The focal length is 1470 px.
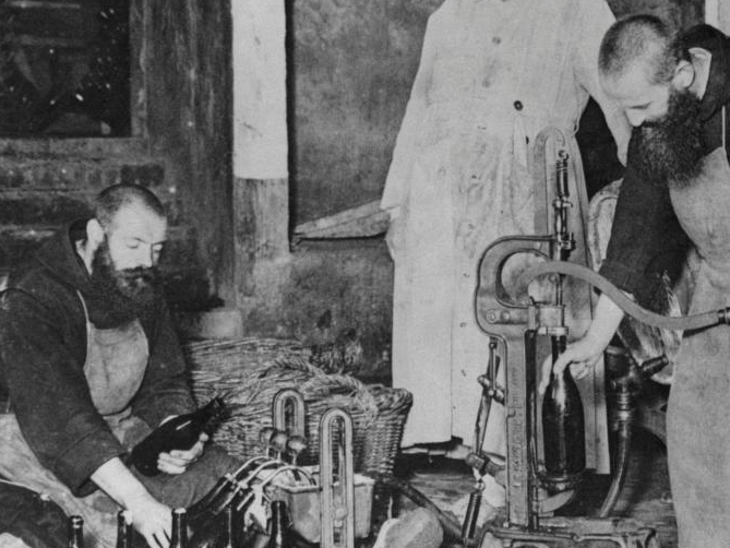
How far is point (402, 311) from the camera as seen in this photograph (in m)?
6.40

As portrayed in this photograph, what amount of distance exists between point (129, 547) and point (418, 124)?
2.73 meters

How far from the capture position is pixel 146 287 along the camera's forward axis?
15.1ft

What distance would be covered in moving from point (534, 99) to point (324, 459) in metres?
2.37

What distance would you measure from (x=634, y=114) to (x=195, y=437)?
1809 millimetres

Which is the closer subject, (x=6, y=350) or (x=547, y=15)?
(x=6, y=350)

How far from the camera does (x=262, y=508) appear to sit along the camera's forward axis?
186 inches

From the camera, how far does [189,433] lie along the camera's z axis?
4.77 meters

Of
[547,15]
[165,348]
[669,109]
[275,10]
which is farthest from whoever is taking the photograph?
[275,10]

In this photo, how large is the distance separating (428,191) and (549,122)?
23.7 inches

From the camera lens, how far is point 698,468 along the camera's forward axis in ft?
13.3

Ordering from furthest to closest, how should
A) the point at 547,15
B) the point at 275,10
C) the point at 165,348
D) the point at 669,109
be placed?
the point at 275,10
the point at 547,15
the point at 165,348
the point at 669,109

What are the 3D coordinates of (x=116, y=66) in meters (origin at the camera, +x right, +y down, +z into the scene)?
(-1.86, -1.56, 11.26)

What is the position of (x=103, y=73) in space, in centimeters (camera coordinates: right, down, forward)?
(-194, -149, 1119)

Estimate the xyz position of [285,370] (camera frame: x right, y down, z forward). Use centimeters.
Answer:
(-34, 42, 635)

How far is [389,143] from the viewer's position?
9028 millimetres

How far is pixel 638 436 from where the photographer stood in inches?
291

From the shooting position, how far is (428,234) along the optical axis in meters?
6.39

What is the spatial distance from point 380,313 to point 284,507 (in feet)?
13.8

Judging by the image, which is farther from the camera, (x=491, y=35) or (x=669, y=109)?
(x=491, y=35)

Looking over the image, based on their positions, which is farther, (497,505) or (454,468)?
(454,468)

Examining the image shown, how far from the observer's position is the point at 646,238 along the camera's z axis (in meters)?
4.22

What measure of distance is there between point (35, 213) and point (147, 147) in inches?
38.1
